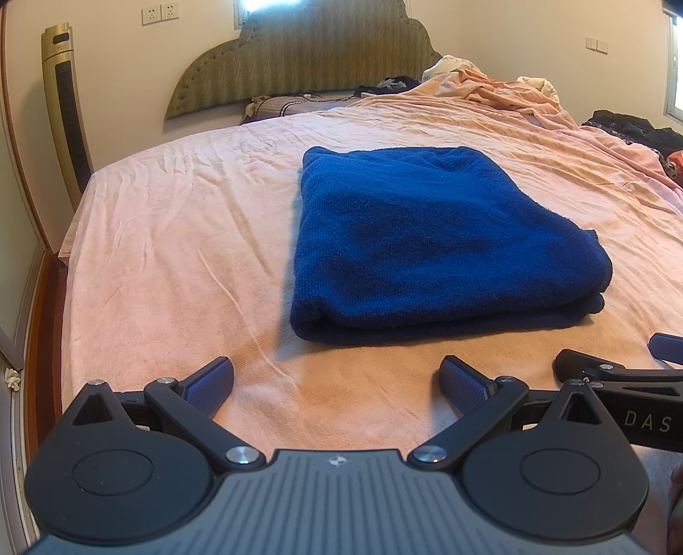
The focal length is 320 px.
Quick check: how far is the surface at x=411, y=207 from the surface at x=308, y=303 in cm? Just the number. -> 10.0
depth from camera for the surface at x=308, y=303
I need it in cm. Just the number. -> 13.9
closer one? the surface at x=516, y=42 / the pink bed sheet seen at x=171, y=265 -> pink bed sheet seen at x=171, y=265
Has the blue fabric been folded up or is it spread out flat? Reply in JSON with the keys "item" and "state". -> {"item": "blue fabric", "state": "folded"}
How far away does the surface at x=411, y=207 sit from the point where this was shot in cm? Just the number. -> 19.5
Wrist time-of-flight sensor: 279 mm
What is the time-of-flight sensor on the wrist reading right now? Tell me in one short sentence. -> The wrist time-of-flight sensor reads 279 mm.
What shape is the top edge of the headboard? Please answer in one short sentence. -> Its top edge is curved and scalloped.
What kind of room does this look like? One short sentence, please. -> It looks like a bedroom.
